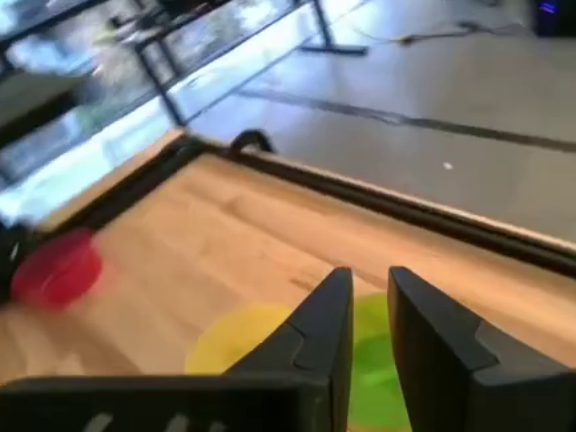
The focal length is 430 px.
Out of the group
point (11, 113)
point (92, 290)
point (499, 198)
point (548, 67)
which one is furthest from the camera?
point (548, 67)

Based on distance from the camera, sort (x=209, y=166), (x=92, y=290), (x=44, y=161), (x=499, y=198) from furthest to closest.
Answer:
(x=44, y=161) > (x=499, y=198) > (x=209, y=166) > (x=92, y=290)

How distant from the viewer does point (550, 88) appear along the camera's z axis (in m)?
2.130

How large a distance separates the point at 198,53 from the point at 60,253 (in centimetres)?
335.4

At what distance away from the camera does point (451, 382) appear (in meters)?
0.063

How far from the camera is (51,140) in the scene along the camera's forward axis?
3421mm

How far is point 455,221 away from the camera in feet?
1.621

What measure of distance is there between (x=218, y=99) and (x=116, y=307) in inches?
129.05

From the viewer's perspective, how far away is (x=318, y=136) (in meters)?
2.666

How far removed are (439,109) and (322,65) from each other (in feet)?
4.557

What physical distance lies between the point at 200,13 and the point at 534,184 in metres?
1.972

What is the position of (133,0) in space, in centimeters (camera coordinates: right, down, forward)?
(-114.1, -161.2, 332.7)

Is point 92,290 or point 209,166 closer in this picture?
point 92,290

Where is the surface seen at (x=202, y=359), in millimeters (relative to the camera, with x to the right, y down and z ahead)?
(-89, 153, 473)

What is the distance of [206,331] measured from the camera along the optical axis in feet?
1.685

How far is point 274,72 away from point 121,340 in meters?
3.429

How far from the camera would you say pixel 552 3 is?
2.409m

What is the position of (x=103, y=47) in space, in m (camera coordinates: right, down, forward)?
(-1.317, -1.217, 3.231)

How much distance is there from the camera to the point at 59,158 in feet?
11.688

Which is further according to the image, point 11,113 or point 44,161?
point 44,161

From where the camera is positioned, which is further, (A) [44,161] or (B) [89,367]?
(A) [44,161]

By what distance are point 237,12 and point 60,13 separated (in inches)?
53.25

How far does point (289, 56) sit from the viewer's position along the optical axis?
387.6 centimetres
